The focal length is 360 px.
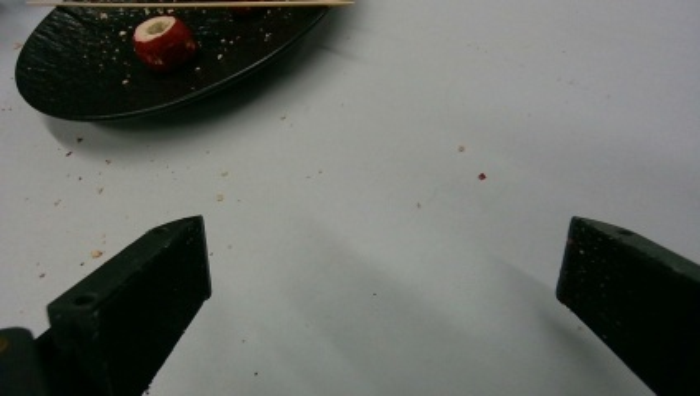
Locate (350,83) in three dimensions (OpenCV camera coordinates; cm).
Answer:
(0.1, -5.7, 18.0)

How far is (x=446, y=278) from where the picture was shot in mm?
116

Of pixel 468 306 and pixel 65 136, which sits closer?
pixel 468 306

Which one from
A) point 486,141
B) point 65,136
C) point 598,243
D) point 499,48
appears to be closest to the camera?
point 598,243

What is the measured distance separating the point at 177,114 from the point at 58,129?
76mm

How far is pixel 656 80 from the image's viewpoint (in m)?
0.144

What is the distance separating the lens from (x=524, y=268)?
113 mm

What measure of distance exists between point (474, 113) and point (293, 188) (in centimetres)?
8.4

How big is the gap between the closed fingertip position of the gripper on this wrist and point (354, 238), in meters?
0.022

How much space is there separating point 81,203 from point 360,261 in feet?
0.453

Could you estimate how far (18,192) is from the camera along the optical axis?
0.181 m

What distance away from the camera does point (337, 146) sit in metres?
0.157

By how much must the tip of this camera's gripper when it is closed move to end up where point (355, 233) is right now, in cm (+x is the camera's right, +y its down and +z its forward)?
(-0.6, 0.7, 2.0)

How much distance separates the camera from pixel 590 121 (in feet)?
0.457

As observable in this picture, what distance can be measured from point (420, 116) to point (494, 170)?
0.041 m

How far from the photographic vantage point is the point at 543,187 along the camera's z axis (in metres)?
0.128

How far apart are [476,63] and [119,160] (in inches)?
7.18

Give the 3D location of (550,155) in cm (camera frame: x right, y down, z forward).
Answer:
(7.6, -1.6, 13.4)

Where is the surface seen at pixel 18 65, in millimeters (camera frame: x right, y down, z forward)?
(-192, -77, 207)

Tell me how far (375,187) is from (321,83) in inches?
2.89

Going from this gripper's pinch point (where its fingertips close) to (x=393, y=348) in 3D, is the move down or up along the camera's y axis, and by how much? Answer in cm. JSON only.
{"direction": "down", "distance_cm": 3.9}

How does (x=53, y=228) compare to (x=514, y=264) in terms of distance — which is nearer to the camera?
(x=514, y=264)

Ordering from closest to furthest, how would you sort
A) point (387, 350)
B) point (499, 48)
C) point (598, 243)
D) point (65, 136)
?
1. point (598, 243)
2. point (387, 350)
3. point (499, 48)
4. point (65, 136)

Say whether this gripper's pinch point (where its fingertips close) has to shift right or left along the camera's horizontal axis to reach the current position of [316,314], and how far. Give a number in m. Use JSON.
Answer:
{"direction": "left", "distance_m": 0.020}

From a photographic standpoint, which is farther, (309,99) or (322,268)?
(309,99)

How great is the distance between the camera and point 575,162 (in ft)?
0.429

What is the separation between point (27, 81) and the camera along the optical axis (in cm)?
19.8
